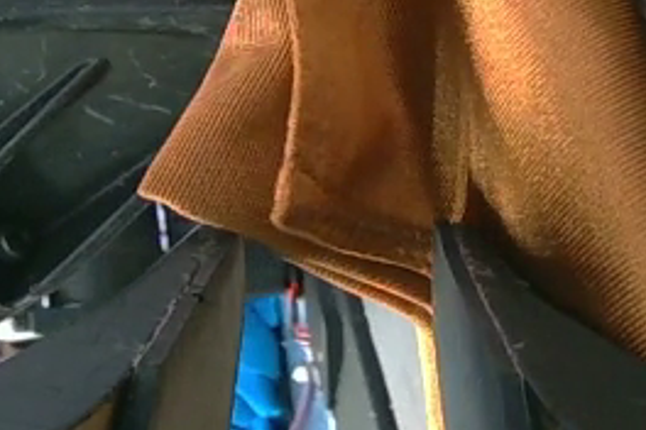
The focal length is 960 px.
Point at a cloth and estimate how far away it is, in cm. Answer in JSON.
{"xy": [436, 54], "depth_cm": 13.6}
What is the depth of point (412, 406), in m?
0.298
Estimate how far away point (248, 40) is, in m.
0.137
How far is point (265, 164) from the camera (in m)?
0.135
